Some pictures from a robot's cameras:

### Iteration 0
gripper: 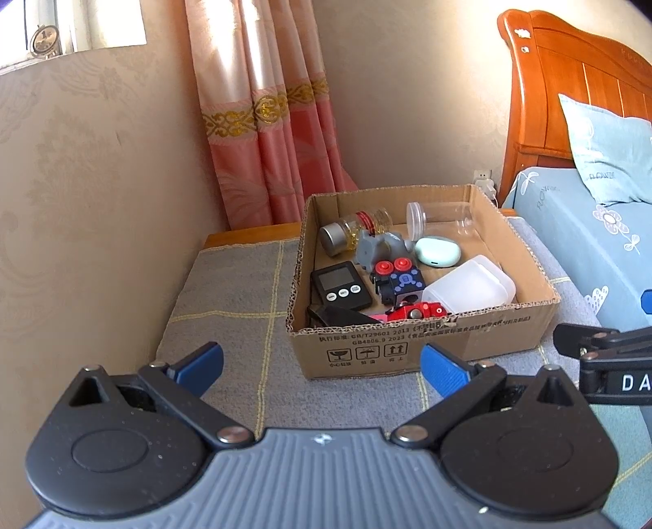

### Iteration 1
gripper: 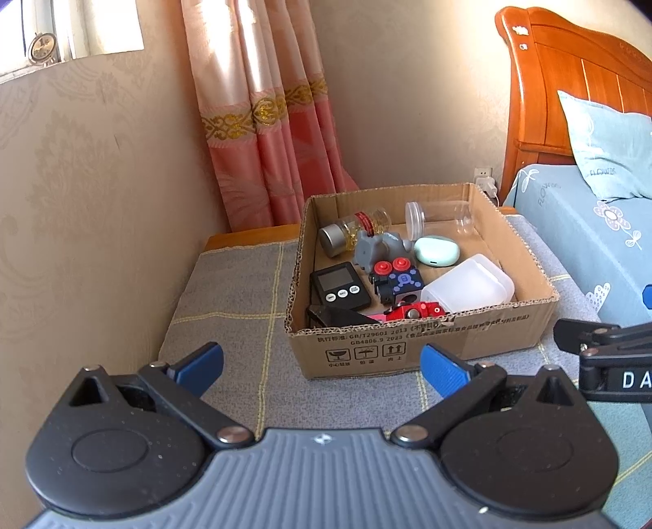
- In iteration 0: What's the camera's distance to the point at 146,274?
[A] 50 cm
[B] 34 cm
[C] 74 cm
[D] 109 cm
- B
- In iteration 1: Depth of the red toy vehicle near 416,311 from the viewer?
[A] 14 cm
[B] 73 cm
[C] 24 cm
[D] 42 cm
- C
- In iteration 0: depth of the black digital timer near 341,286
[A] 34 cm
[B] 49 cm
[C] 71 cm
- A
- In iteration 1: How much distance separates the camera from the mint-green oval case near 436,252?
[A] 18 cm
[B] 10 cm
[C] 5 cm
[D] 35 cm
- D
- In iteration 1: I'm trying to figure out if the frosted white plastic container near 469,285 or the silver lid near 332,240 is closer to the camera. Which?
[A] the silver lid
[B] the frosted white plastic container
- B
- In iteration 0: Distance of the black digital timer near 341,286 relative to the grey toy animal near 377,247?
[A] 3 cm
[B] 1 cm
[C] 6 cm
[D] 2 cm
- C
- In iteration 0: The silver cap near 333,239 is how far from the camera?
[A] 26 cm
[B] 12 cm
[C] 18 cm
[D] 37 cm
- D
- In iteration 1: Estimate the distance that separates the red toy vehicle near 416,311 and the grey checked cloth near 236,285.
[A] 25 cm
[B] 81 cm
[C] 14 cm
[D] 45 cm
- A
